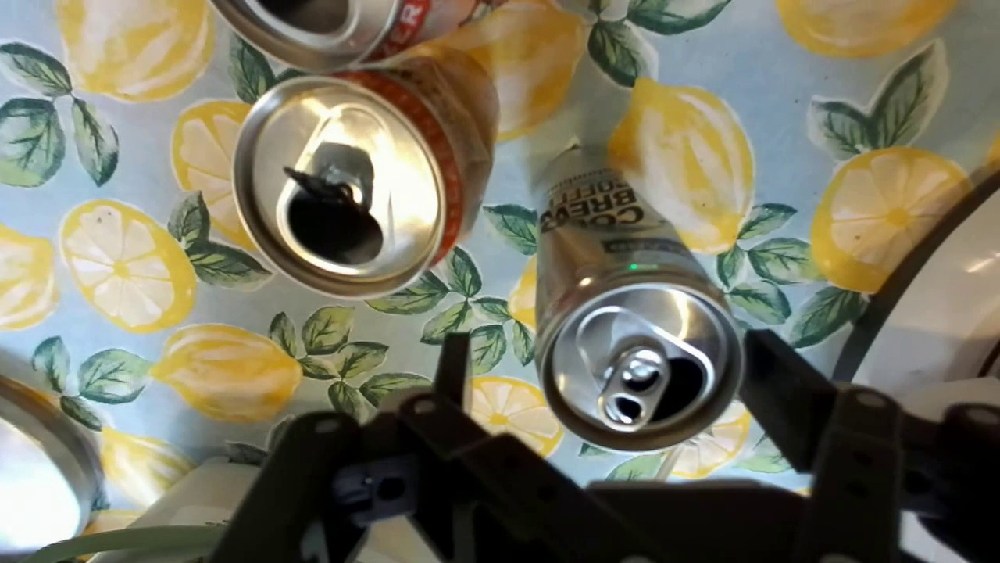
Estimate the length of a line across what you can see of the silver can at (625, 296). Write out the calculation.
Real size ≈ 5.0 cm
Opposite edges: (536, 362), (688, 251)
Apparent size = √((688 - 536)² + (362 - 251)²) = 188 px
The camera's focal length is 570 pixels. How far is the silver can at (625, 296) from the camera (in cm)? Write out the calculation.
Distance = focal length · real size / apparent size = 570 · 5.0 / 188 = 15.2 cm
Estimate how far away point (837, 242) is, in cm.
29.1
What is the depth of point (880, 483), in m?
0.09
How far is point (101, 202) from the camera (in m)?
0.31
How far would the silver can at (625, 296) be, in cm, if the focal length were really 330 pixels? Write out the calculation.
Distance = focal length · real size / apparent size = 330 · 5.0 / 188 = 8.8 cm
